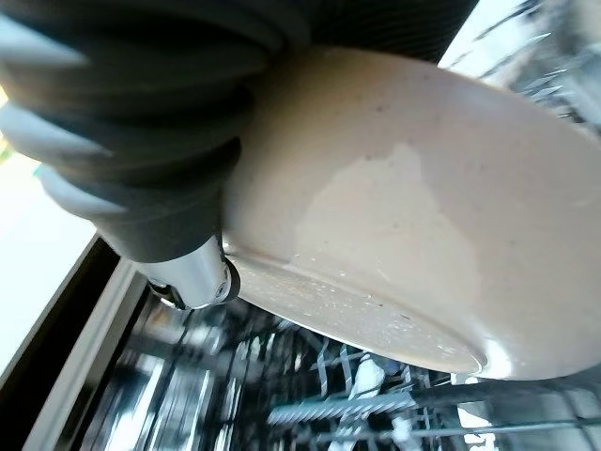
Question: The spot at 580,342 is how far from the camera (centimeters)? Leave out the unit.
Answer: 9.4

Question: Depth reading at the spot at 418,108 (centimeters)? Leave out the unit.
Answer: 6.8

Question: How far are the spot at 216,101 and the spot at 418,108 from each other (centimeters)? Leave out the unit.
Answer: 4.5

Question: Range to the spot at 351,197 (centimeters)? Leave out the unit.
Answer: 8.2

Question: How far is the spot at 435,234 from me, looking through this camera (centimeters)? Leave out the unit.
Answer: 8.0

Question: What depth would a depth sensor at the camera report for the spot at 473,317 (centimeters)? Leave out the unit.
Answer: 9.5

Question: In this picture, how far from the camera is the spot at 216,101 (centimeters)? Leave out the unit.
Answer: 6.2

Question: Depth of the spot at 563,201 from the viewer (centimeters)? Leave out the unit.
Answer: 7.1

